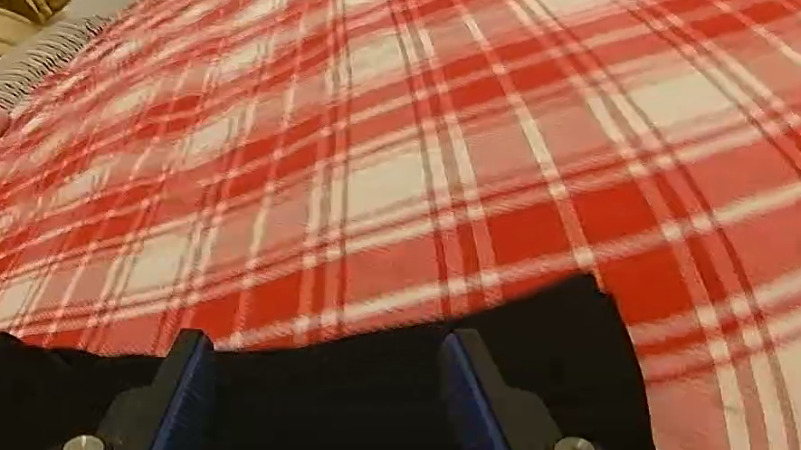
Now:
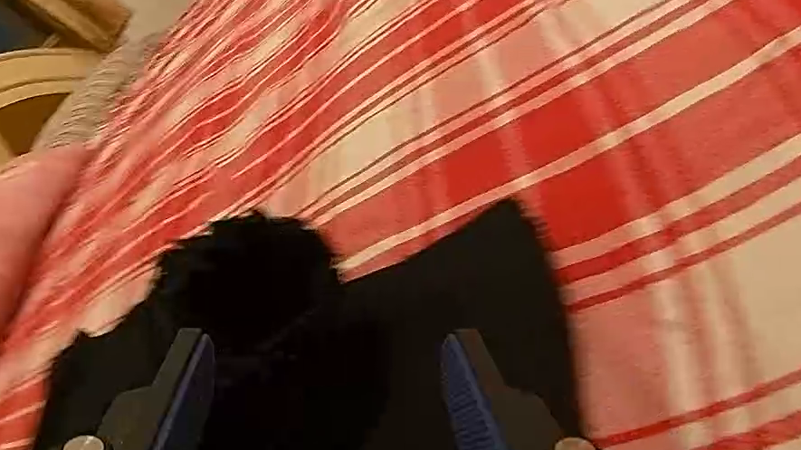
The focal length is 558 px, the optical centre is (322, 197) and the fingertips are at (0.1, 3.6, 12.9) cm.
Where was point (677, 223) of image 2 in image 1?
[735, 316]
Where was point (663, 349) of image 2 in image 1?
[723, 427]
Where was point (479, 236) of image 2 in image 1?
[554, 304]
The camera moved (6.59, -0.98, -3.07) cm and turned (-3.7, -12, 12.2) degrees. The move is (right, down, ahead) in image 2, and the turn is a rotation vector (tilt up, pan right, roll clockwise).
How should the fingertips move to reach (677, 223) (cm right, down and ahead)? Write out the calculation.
Same point in image 1: (735, 316)
Lens distortion: too large to triangulate
Depth ≈ 15.2 cm
Right of the camera ≈ 11.3 cm
Down from the camera ≈ 0.8 cm
Offset = (right, down, depth) - fingertips = (11.3, 0.8, 15.2) - (0.1, 3.6, 12.9) = (11.2, -2.8, 2.3) cm
Would closing now pinch that exact spot? no
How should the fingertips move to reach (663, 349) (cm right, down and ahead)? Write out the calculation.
Same point in image 1: (723, 427)
Lens distortion: too large to triangulate
Depth ≈ 13.6 cm
Right of the camera ≈ 9.9 cm
Down from the camera ≈ 4.4 cm
Offset = (right, down, depth) - fingertips = (9.9, 4.4, 13.6) - (0.1, 3.6, 12.9) = (9.8, 0.8, 0.7) cm
Would closing now pinch that exact spot? no
